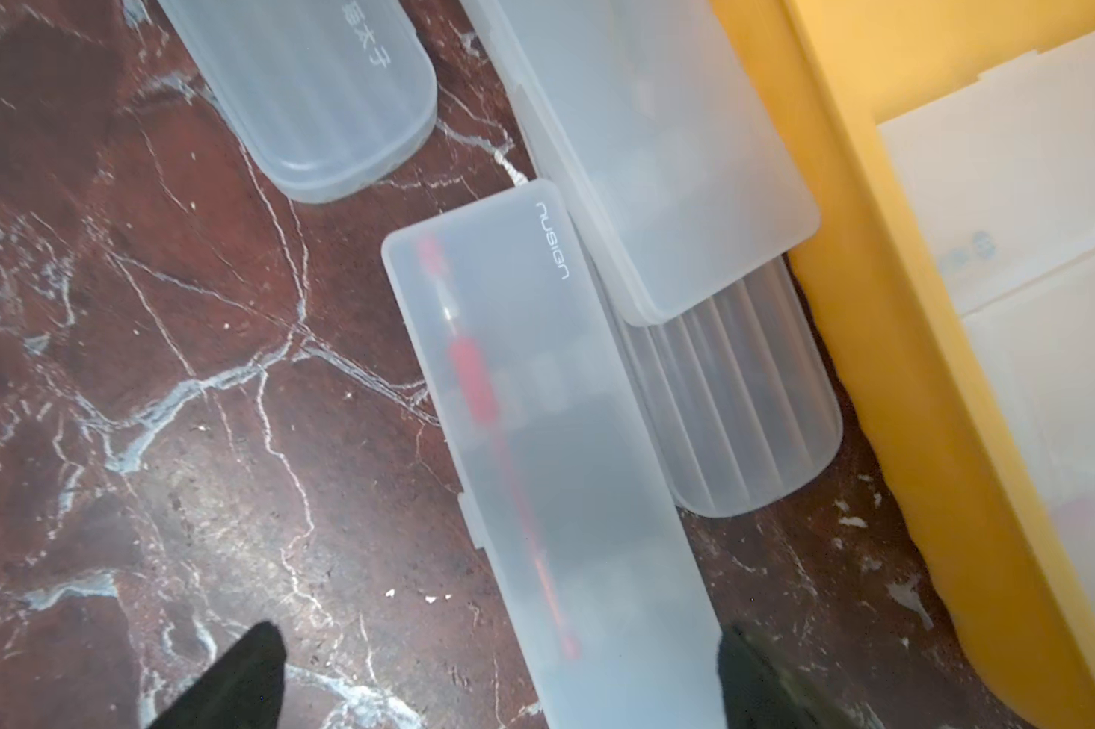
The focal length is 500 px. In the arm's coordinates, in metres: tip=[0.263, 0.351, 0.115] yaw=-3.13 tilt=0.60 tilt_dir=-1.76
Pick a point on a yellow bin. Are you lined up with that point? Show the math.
Yellow bin: pixel (867, 14)
Where the gripper would land if it went straight down: (466, 534)
Gap right in the image ~ 0.173 m
Gap up in the image ~ 0.209 m
Image right, in the arm's axes = (cos(yaw), sin(yaw)) = (cos(-3.13), sin(-3.13)) = (-1.000, -0.012)
Image up, in the arm's axes = (-sin(yaw), cos(yaw)) = (0.012, -1.000)
Move = gap right * image right + gap up * image up = 0.173 * (-1.000, -0.012) + 0.209 * (0.012, -1.000) = (-0.170, -0.211) m
Target = tip + move = (0.263, 0.351) + (-0.170, -0.211) = (0.093, 0.140) m
Distance to move = sqrt((-0.170)**2 + (-0.211)**2) = 0.271 m
Lined up (within 0.02 m)? 0.271 >= 0.02, so no
